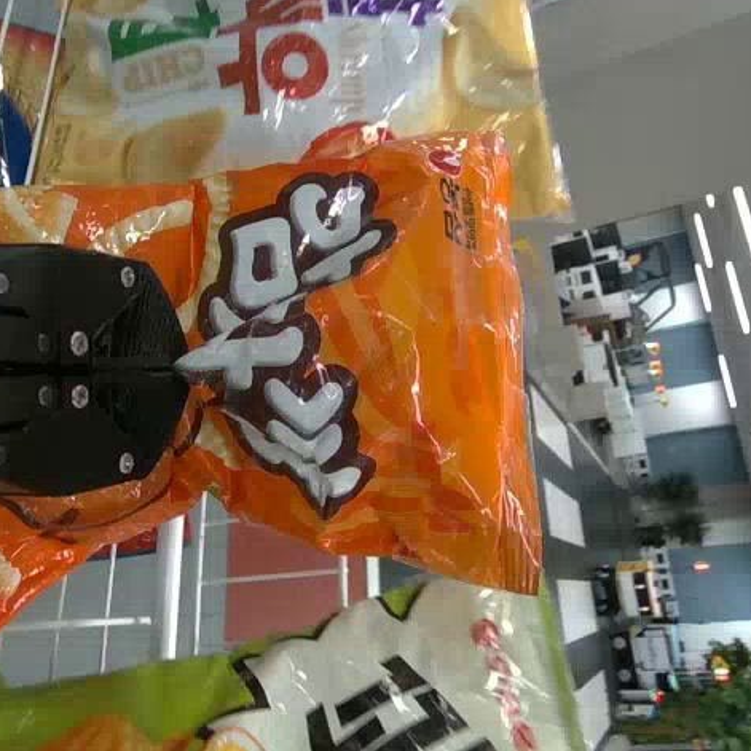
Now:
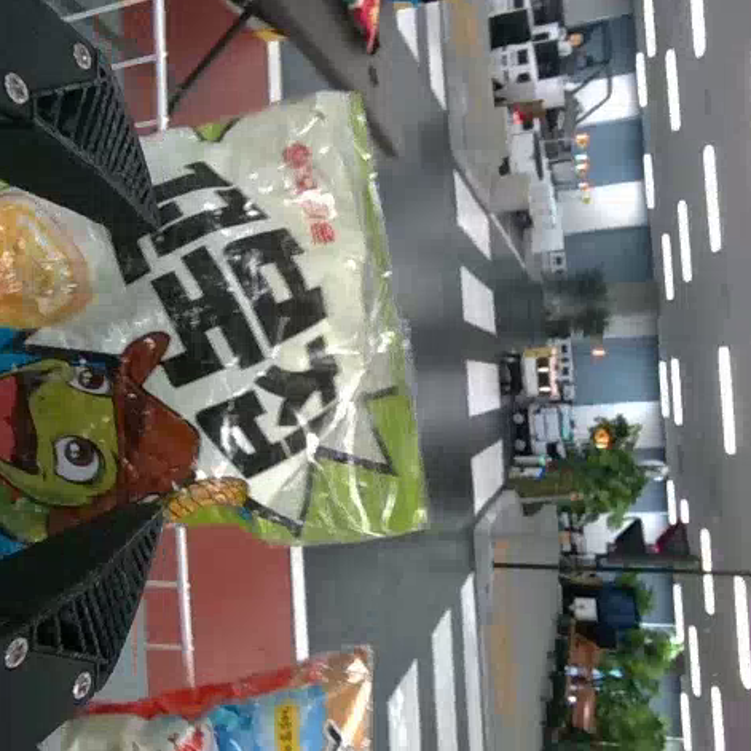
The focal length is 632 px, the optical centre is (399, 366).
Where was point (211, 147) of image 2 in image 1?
[403, 629]
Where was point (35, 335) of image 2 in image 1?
out of view
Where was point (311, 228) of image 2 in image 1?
[513, 733]
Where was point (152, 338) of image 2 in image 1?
out of view
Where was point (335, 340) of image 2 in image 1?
out of view
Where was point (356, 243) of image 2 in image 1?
[557, 740]
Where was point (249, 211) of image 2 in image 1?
[450, 719]
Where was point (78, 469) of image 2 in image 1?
out of view
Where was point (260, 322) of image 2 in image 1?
out of view
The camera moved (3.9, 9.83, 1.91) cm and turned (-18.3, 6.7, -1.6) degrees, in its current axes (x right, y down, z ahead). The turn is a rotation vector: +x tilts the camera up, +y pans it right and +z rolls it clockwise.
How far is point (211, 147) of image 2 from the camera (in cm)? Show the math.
Same point in image 1: (403, 629)
Lens distortion: small
With the camera's turn undone = (403, 629) rotated by (18.3, -6.7, 1.6) degrees = (327, 413)
Parallax in y = 413 - 147 = 266 px
Pixels from centre = 413 - 366 = 47 px
Depth = (focal length * move down - pixels from centre * move ahead) / parallax = (632 * 9.83 - 47 * 1.91) / 266 = (6212.56 - 89.77) / 266 = 6122.79 / 266 = 23.0 cm
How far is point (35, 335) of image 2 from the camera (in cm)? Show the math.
Same point in image 1: out of view, so can't triangulate
Depth: about 18.1 cm
